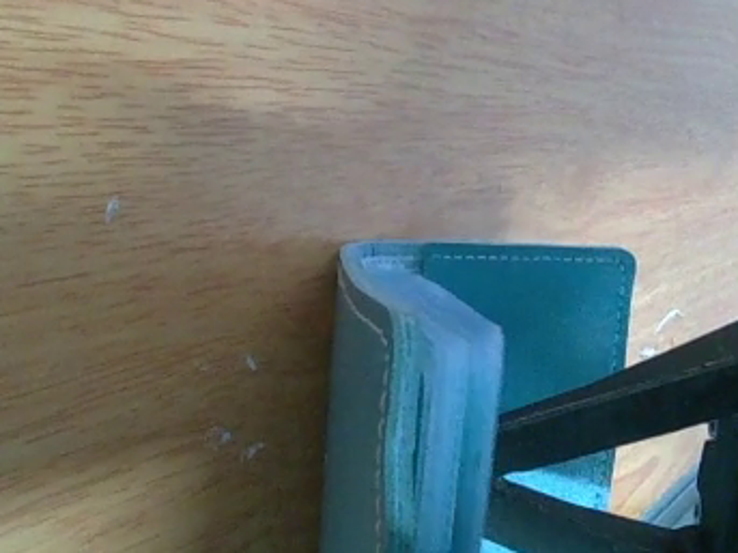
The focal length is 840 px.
Depth estimate for pixel <20, 409>, please.
In this image, the depth of pixel <20, 409> is roughly 0.115 meters.
How far is pixel <244, 1> away from pixel <538, 76>?
The distance from pixel <244, 1> to pixel <538, 76> is 0.106 meters.
Now determine: pixel <20, 483> or pixel <248, 41>, which is farther from the camera?
Of pixel <20, 483> and pixel <248, 41>, the one farther from the camera is pixel <248, 41>.
Estimate the camera's range to pixel <265, 132>.
From the viewpoint of this photo, pixel <265, 132> is 0.146 meters away.
Say the depth of pixel <461, 82>.
Seen from the camera, pixel <461, 82> lies at a depth of 0.193 meters.
Could you estimate how far pixel <244, 1> is from the camera?
The estimated depth of pixel <244, 1> from the camera is 0.138 meters.
